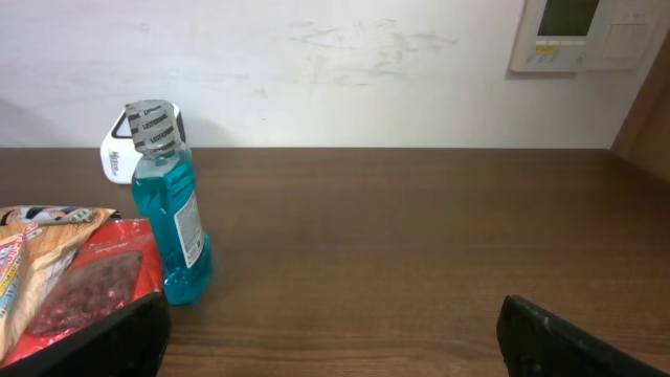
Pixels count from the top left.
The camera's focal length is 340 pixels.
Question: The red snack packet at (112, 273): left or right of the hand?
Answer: left

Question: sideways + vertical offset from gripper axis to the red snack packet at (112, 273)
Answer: left by 18.9 centimetres, then down by 11.6 centimetres

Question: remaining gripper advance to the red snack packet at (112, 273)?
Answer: 15.9 centimetres

